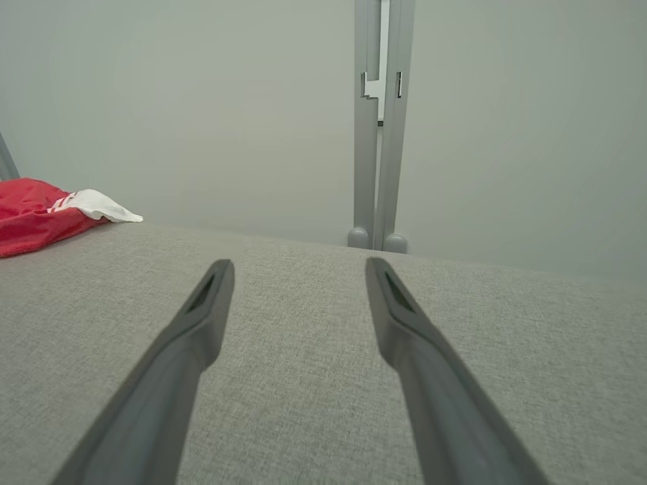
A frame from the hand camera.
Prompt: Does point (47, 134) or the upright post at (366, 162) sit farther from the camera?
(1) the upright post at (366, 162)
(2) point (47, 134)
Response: (2) point (47, 134)

